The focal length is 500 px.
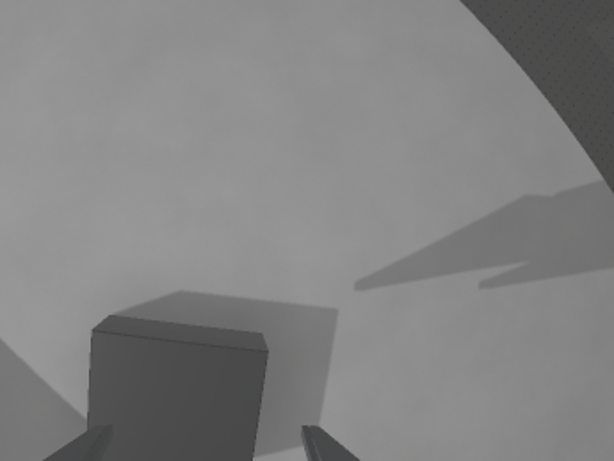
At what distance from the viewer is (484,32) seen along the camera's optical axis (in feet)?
0.939

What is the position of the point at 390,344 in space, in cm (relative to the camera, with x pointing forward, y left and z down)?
(27.8, -4.9, 6.4)

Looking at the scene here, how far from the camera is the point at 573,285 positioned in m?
0.299

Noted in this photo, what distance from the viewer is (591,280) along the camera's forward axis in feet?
0.991

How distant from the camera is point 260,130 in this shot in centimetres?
26.4

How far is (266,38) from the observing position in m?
0.264

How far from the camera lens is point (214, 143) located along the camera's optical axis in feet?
0.854

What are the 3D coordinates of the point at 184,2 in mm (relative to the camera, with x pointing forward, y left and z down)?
(256, 65, -130)

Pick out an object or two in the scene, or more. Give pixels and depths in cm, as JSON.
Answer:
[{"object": "box", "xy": [177, 401], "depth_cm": 21.9}]

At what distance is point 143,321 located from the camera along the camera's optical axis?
0.815 feet

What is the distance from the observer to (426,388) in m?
0.283
